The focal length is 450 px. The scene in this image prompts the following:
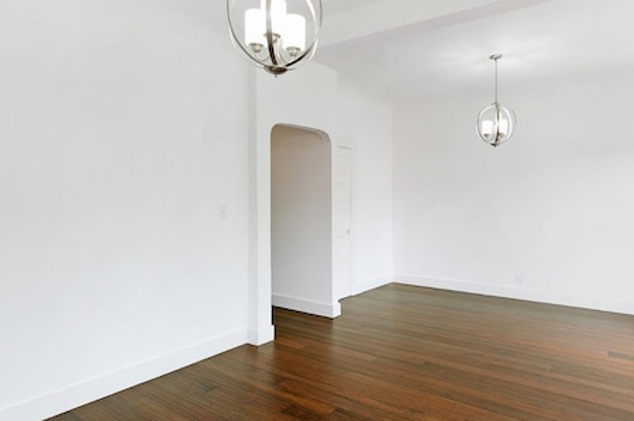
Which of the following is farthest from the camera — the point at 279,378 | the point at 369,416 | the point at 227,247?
the point at 227,247

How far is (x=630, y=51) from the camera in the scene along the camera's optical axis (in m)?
4.05

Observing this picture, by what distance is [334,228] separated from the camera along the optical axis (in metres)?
5.40

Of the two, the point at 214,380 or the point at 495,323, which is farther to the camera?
the point at 495,323

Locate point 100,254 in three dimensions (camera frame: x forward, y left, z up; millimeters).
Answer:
(3355, 1499, -301)

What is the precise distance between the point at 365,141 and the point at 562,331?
11.6 ft

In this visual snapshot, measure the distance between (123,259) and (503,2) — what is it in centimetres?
320

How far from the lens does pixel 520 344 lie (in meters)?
4.09

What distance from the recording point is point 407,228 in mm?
6834

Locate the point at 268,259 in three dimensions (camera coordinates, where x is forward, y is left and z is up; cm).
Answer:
(449, 46, -48)

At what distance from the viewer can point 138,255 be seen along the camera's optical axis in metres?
3.57

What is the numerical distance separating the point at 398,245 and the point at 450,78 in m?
2.79

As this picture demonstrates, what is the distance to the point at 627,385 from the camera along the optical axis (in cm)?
315

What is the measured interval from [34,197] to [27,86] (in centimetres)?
69

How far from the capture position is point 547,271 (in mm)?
5498

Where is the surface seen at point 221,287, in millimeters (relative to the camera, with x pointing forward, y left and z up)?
(4215, 841, -696)

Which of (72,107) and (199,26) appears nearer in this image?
(72,107)

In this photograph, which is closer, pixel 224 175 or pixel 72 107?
pixel 72 107

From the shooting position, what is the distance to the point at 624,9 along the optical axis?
313 cm

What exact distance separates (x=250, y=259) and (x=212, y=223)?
559mm

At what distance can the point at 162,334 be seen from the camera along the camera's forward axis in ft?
12.4

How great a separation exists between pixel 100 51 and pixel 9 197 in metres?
1.16

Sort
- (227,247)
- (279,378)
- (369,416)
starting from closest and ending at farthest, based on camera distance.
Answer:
(369,416) → (279,378) → (227,247)
